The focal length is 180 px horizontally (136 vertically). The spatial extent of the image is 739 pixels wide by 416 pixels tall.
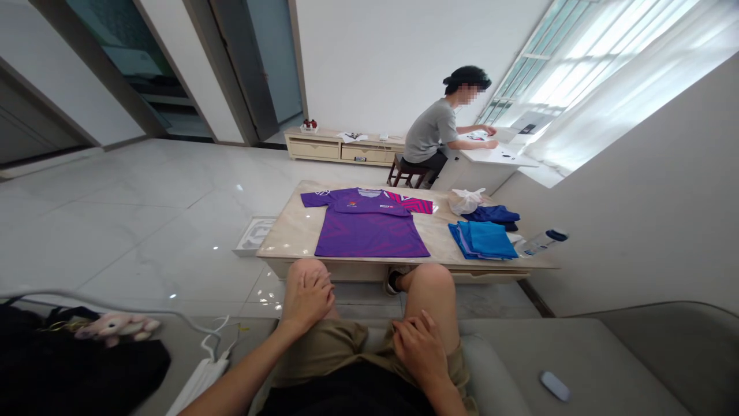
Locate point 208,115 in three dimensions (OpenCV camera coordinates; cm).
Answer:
(-193.2, -152.4, 220.1)

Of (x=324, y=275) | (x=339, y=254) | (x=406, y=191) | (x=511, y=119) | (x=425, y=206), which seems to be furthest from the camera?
(x=511, y=119)

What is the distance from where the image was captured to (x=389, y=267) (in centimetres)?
95.5

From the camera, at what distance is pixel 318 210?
94.6cm

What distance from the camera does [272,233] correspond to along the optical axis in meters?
0.784

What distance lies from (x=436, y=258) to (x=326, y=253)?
0.471 m

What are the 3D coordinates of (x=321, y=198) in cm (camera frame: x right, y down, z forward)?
(-26.2, -8.3, 104.3)

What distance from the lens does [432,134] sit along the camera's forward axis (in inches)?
54.87

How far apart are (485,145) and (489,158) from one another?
14.5 cm

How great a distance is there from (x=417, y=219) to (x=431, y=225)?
3.45 inches

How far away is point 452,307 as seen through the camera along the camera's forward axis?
0.451 meters

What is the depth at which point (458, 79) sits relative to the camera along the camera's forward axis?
1.176 metres

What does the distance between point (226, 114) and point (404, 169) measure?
7.739ft

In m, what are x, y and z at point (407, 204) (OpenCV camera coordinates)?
(0.252, -0.038, 1.094)

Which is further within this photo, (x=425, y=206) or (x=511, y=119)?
(x=511, y=119)

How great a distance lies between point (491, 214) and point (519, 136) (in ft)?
5.957

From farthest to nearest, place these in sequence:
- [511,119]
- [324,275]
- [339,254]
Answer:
[511,119]
[339,254]
[324,275]

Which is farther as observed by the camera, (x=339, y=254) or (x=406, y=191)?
(x=406, y=191)

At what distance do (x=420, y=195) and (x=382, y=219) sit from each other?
423mm

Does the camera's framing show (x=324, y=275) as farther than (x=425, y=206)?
No

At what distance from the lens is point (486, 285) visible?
1.213 metres

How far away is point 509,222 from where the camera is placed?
3.285 ft

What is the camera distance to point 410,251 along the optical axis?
78.9cm
